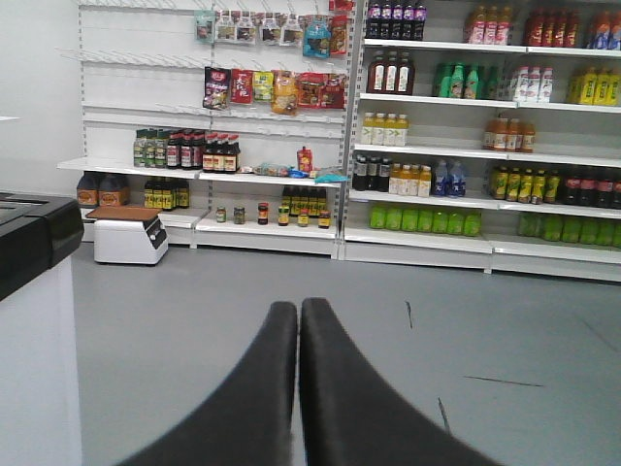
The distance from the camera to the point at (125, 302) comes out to 2.25 metres.
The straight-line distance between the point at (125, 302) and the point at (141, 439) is 0.94 metres.
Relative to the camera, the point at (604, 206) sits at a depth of 2.93 metres.
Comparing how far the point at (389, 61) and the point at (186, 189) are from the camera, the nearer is the point at (389, 61).
